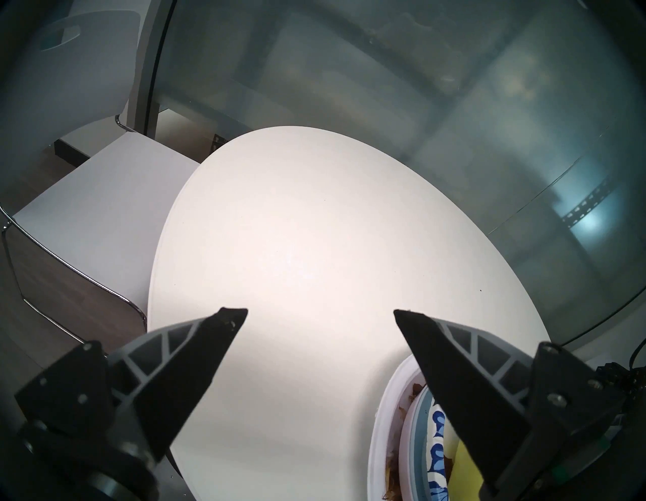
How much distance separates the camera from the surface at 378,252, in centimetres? 36.3 cm
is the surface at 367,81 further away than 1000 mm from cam no
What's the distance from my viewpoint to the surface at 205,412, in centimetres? 14.9 cm
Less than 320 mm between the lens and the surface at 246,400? yes
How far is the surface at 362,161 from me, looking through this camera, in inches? 21.5 in
